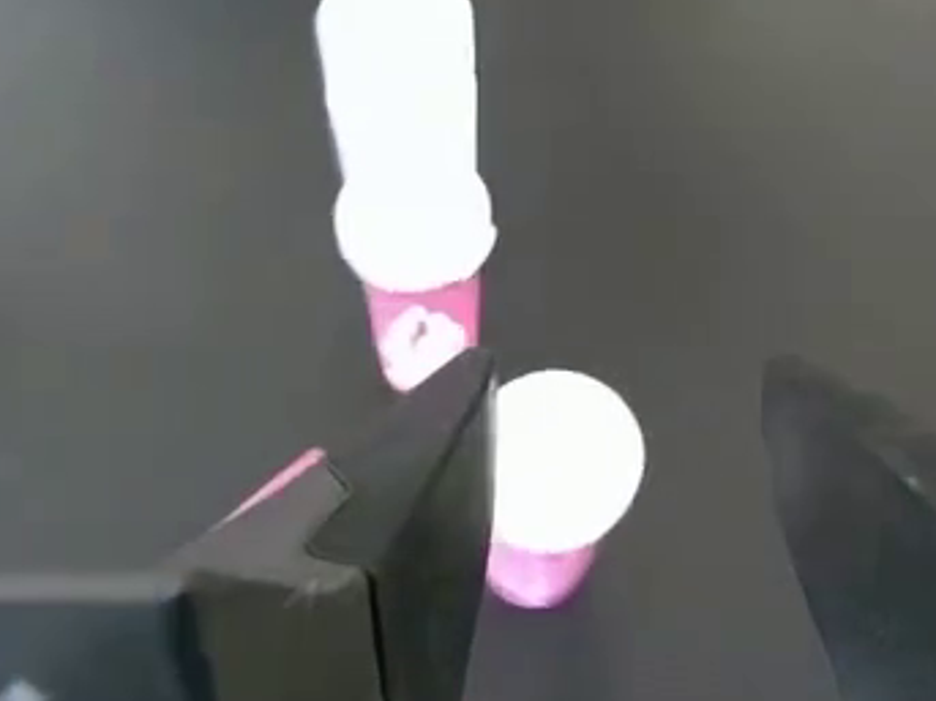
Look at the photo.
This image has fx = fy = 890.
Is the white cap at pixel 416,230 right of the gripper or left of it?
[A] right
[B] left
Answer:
B
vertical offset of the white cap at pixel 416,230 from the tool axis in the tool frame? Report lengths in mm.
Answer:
up 4 millimetres
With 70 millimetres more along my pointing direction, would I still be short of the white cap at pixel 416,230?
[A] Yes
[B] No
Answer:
B
